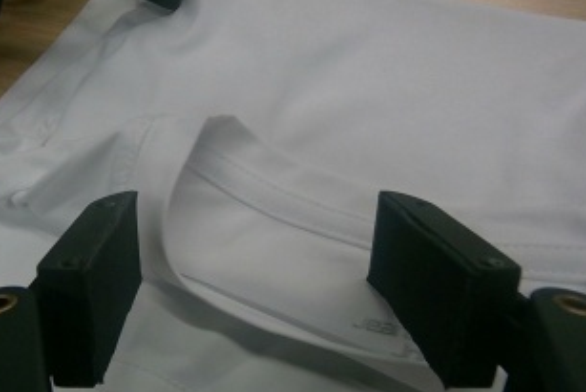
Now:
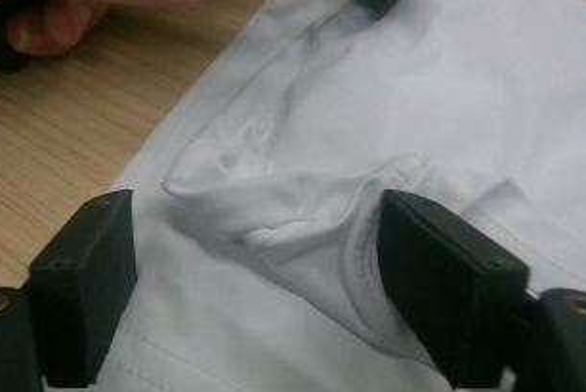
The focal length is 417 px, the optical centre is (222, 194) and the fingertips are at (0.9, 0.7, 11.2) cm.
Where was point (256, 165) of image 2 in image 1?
[38, 144]
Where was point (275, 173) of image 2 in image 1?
[51, 148]
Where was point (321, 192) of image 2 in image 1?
[78, 156]
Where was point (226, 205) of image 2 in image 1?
out of view
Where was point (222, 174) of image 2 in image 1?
out of view
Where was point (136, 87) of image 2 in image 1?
out of view
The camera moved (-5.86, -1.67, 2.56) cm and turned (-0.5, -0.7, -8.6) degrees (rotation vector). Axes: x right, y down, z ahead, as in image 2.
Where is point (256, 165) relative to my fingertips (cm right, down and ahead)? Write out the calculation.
Same point in image 1: (38, 144)
Lens distortion: small
Corrected for the turn = (38, 144) rotated by (0.5, 0.7, 8.6) degrees = (54, 114)
Parallax in x = 54 − 256 = -202 px
Pixels from centre = 54 − 222 = -168 px
Depth = (focal length × move right − pixels from centre × move ahead) ÷ parallax = (417 × (-5.86) − (-168) × 2.56) ÷ (-202) = (-2443.62 − (-430.08)) ÷ (-202) = -2013.54 ÷ (-202) = 10.0 cm
Right of the camera = (x − centre x) × depth ÷ focal length = (256 − 222) × 10.0 ÷ 417 = 0.8 cm
Down from the camera = (y − centre y) × depth ÷ focal length = (165 − 194) × 10.0 ÷ 417 = -0.7 cm
From the fingertips = (right, down, depth) − fingertips = (0.8, -0.7, 10.0) − (0.9, 0.7, 11.2) = (-0.1, -1.4, -1.2) cm
Between the fingers? maybe
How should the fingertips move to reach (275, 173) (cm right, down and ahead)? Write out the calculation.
Same point in image 1: (51, 148)
Lens distortion: small
Corrected for the turn = (51, 148) rotated by (0.5, 0.7, 8.6) degrees = (66, 120)
Parallax in x = 66 − 275 = -209 px
Pixels from centre = 66 − 222 = -156 px
Depth = (focal length × move right − pixels from centre × move ahead) ÷ parallax = (417 × (-5.86) − (-156) × 2.56) ÷ (-209) = (-2443.62 − (-399.36)) ÷ (-209) = -2044.26 ÷ (-209) = 9.8 cm
Right of the camera = (x − centre x) × depth ÷ focal length = (275 − 222) × 9.8 ÷ 417 = 1.2 cm
Down from the camera = (y − centre y) × depth ÷ focal length = (173 − 194) × 9.8 ÷ 417 = -0.5 cm
From the fingertips = (right, down, depth) − fingertips = (1.2, -0.5, 9.8) − (0.9, 0.7, 11.2) = (0.3, -1.2, -1.4) cm
Between the fingers? maybe
